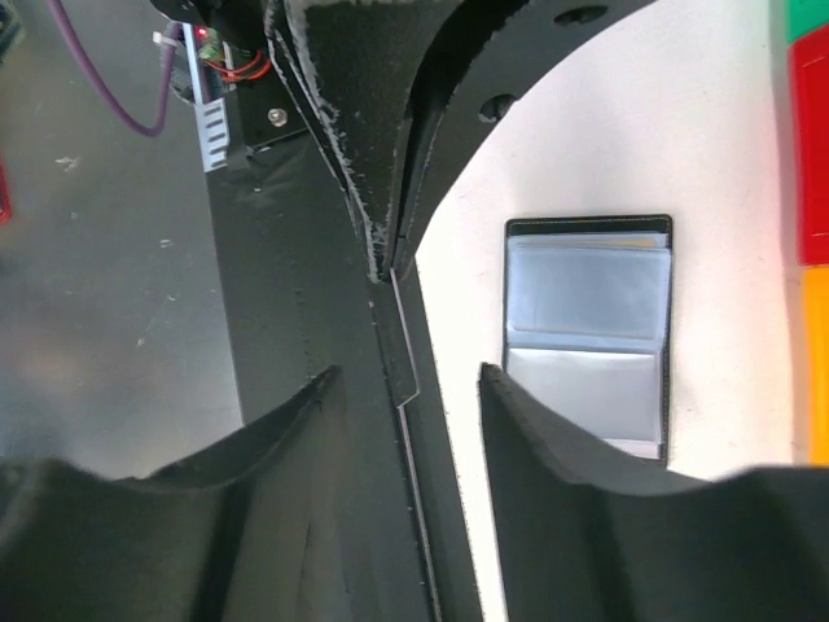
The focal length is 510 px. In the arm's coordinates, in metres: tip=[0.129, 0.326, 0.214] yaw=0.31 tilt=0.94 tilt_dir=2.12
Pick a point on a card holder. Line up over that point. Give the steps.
Card holder: pixel (586, 279)
Where the gripper would land: (505, 348)
Error right in the picture ≈ 0.052 m
Error up in the picture ≈ 0.044 m
Picture right, in the arm's axes = (cos(yaw), sin(yaw)) = (cos(0.31), sin(0.31)) = (0.952, 0.305)
Picture up, in the arm's axes = (-sin(yaw), cos(yaw)) = (-0.305, 0.952)
Move = error right × picture right + error up × picture up = 0.052 × (0.952, 0.305) + 0.044 × (-0.305, 0.952) = (0.036, 0.058) m
Target = tip + move = (0.129, 0.326) + (0.036, 0.058) = (0.165, 0.384) m
Length of the move = √(0.036² + 0.058²) = 0.068 m
Lined up before the move (within 0.02 m)? 0.068 ≥ 0.02, so no
